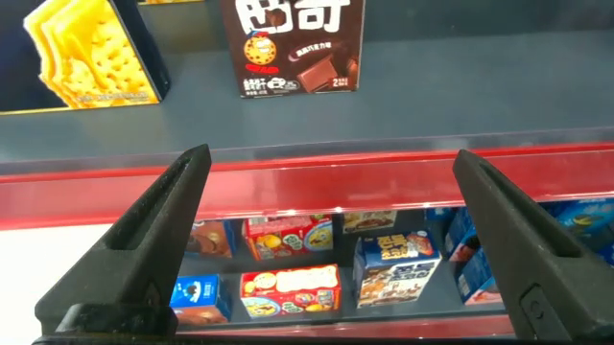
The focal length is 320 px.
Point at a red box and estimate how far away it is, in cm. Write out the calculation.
Pixel: (297, 290)
Opposite edges: (241, 296), (340, 286)
Size in the image = √((340 - 241)² + (296 - 286)²) = 100 px
Real size ≈ 15.6 cm
Depth = focal length · real size / size in the image = 320 · 15.6 / 100 = 49.9 cm
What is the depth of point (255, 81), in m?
0.23
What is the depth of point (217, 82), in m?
0.26
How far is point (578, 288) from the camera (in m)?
0.07
